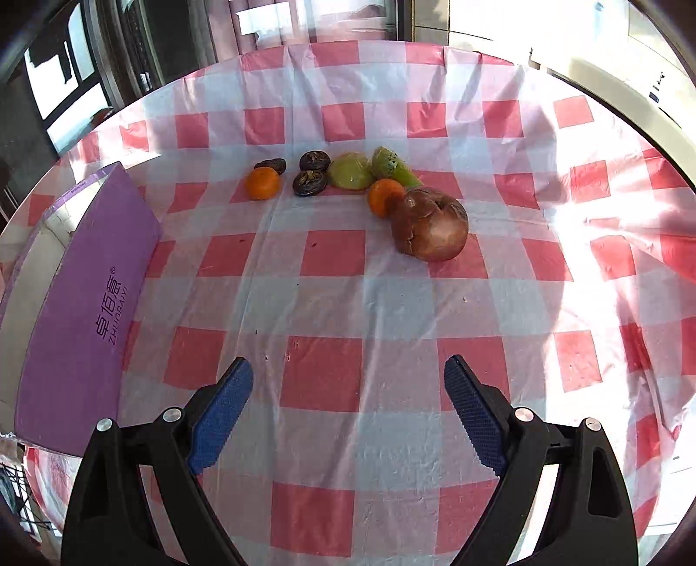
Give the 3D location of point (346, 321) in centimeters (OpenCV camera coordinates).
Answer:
(-0.2, 2.5, 20.6)

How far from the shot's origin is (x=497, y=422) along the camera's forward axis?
0.217 ft

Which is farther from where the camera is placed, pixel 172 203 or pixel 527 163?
pixel 172 203

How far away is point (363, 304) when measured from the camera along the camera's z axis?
0.213 m

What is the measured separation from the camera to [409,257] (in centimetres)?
23.5

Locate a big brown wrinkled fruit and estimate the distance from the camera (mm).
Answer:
(430, 229), 191 mm

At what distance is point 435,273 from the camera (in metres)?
0.225

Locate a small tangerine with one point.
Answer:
[383,195]

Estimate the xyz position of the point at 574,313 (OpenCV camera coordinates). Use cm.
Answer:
(21.9, 2.4, 19.1)

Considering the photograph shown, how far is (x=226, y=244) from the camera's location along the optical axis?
26.1 cm

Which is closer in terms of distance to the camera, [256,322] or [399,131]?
[256,322]

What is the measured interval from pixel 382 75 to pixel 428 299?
0.275 m

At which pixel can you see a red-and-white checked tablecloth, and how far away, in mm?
(348,295), 218 mm

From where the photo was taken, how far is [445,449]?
5.88 inches

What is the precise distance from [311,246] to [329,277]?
4.1 cm

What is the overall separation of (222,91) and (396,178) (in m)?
0.256

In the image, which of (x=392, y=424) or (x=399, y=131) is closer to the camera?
(x=392, y=424)

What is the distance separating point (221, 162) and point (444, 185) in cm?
30.4

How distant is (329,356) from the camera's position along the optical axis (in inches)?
7.53

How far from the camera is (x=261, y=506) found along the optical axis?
0.433 ft
